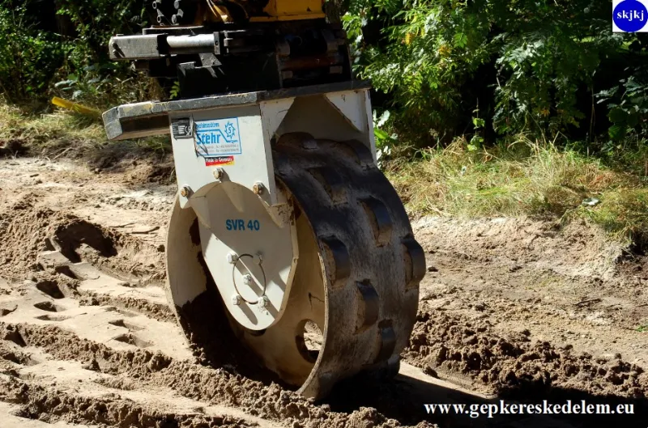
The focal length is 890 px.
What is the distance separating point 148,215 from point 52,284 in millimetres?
1536

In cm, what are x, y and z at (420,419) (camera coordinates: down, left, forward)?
(88, -41, 380)

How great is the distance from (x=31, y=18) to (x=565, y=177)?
7493 mm

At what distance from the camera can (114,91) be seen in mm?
10039

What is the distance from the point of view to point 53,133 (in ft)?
30.4

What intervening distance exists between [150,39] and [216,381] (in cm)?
157

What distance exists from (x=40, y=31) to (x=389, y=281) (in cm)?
860

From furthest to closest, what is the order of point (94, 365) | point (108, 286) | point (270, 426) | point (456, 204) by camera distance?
point (456, 204) > point (108, 286) > point (94, 365) > point (270, 426)

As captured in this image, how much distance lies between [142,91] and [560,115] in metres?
4.91

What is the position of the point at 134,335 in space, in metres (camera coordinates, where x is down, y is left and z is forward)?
(0.66, 1.03, 4.81)

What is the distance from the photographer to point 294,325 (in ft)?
13.5

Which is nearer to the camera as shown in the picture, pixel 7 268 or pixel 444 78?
pixel 7 268

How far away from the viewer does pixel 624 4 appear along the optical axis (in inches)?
261

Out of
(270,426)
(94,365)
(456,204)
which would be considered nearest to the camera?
(270,426)

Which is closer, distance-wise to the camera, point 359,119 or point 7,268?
point 359,119

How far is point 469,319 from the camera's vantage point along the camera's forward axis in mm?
4992

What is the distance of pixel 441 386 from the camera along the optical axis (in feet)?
13.8

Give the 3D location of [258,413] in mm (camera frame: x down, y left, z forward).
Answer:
(844, 276, 3758)

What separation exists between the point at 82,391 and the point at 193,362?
55cm

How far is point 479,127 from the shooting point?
312 inches

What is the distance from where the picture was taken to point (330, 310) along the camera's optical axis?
11.5ft

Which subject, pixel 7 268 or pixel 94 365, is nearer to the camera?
pixel 94 365

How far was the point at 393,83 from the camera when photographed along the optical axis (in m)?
7.27
